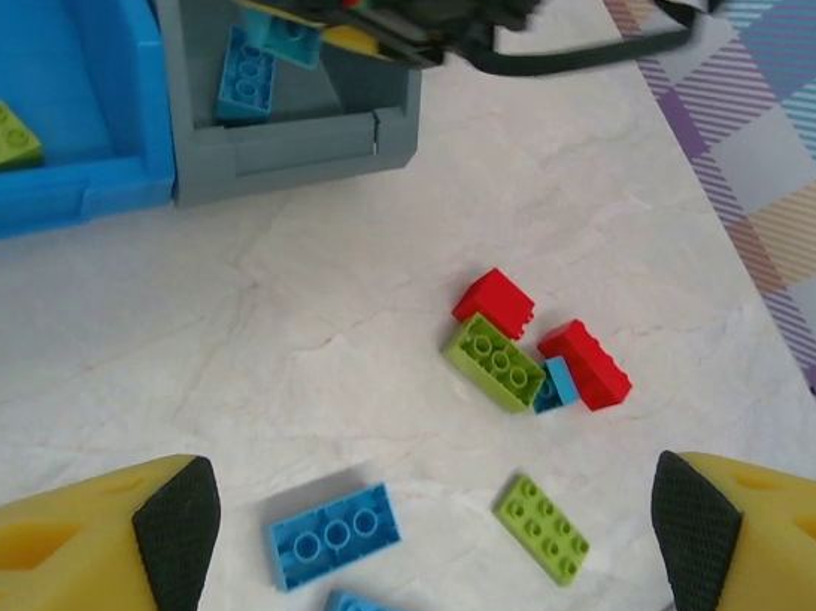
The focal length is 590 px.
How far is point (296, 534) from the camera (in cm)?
28.7
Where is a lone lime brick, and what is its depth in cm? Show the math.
Position in the image: (543, 528)
Endpoints: (504, 488), (578, 570)
Span in pixels = sqrt((578 - 504)^2 + (570 - 488)^2) = 110 px
True span: about 6.5 cm
Distance from the camera = focal length * true span / span in pixels = 590 * 6.5 / 110 = 34.9 cm
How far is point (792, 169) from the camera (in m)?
0.60
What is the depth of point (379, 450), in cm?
34.2
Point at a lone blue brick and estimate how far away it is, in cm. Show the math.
Position in the image: (331, 535)
Endpoints: (272, 561), (392, 513)
Span in pixels = sqrt((392 - 272)^2 + (561 - 513)^2) = 129 px
True span: about 6.5 cm
Distance from the camera = focal length * true span / span in pixels = 590 * 6.5 / 129 = 29.7 cm
